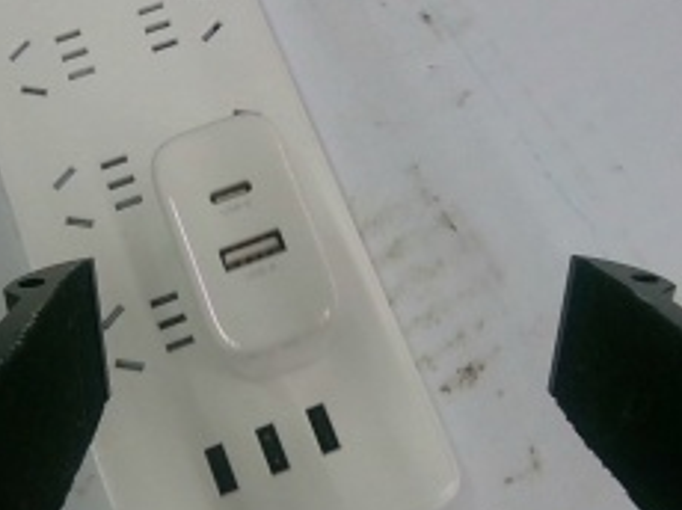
<question>Which horizontal direction should the charger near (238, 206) be moved so that it is in the centre of the image, not off to one side?
[A] right [B] left</question>
<answer>A</answer>
<question>Is the 8 centimeters finger gap wide enough to fit the charger?
[A] Yes [B] No</question>
<answer>A</answer>
<question>how far and which way, in camera directions (left/right, up/down, forward/back), is the charger near (238, 206) from the power strip near (268, 461)?
[A] 0.8 centimeters to the left, 6.6 centimeters up, 0.8 centimeters forward [B] 0.8 centimeters to the left, 6.6 centimeters down, 0.8 centimeters forward</question>
<answer>A</answer>
